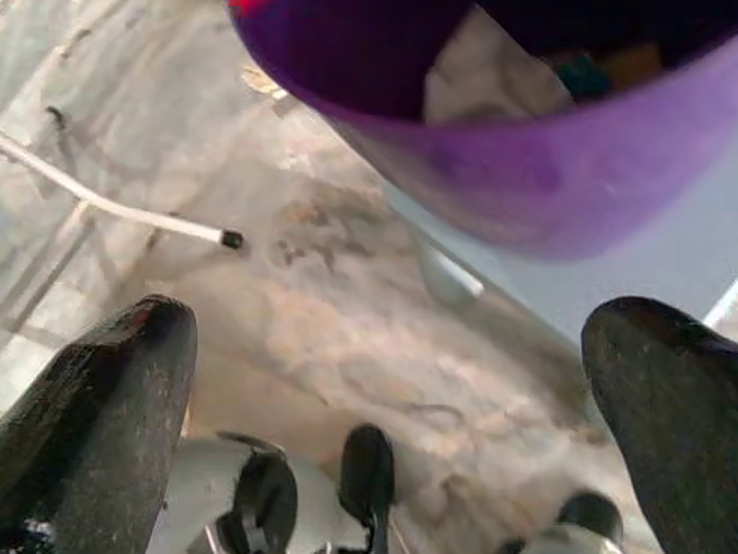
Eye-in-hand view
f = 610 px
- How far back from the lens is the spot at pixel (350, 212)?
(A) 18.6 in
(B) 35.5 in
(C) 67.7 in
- B
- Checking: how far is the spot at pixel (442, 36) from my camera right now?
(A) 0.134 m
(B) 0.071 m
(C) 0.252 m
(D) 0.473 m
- D
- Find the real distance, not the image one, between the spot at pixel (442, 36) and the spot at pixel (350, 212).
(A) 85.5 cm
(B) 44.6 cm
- B
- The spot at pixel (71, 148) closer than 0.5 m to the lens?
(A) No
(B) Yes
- A
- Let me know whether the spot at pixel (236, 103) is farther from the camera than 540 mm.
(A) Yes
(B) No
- A
